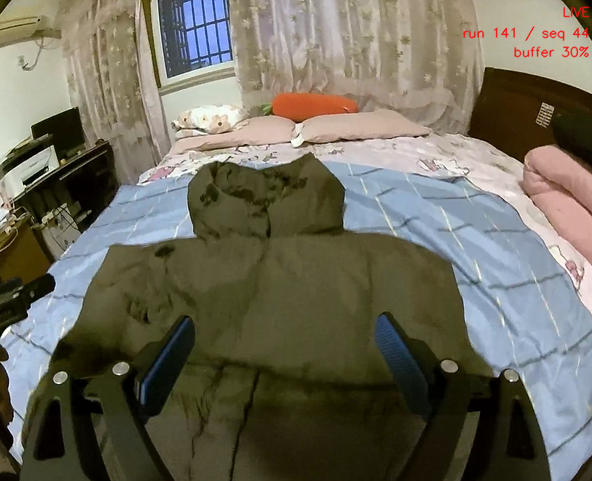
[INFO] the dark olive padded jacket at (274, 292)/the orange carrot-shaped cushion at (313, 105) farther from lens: the orange carrot-shaped cushion
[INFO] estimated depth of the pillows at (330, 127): 1084mm
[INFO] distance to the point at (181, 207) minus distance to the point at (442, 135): -546mm
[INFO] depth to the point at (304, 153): 974mm
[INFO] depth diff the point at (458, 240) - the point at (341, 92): -897mm
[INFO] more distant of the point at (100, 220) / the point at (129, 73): the point at (129, 73)
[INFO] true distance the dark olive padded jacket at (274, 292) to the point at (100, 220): 791mm
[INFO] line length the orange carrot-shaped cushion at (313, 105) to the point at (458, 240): 1149mm
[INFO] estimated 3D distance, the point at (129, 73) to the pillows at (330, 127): 1387mm
